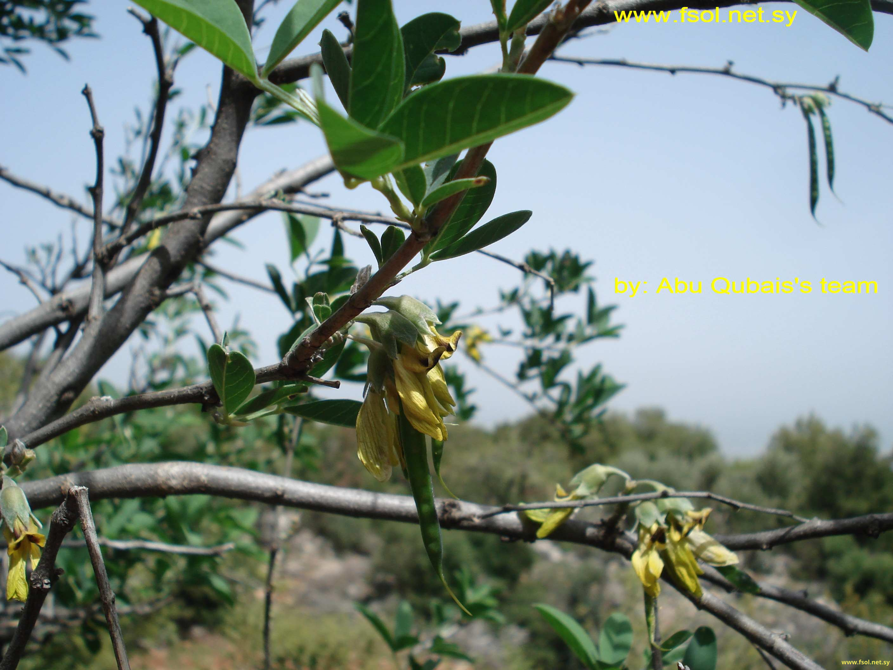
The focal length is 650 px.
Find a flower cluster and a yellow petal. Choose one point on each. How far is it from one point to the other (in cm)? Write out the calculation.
Flower cluster: at (403, 381), depth ≈ 12.8 cm
Yellow petal: at (375, 436), depth ≈ 13.7 cm
Offset in the image plane ≈ 1.4 cm
Depth offset = 13.7 - 12.8 = 0.9 cm
Total distance = √(offset in the image plane² + depth offset²) = √(1.4² + 0.9²) = 1.7 cm
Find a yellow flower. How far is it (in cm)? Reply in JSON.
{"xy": [423, 390], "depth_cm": 12.9}
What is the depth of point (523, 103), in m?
0.08
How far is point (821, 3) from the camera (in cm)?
10.7
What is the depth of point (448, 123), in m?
0.09
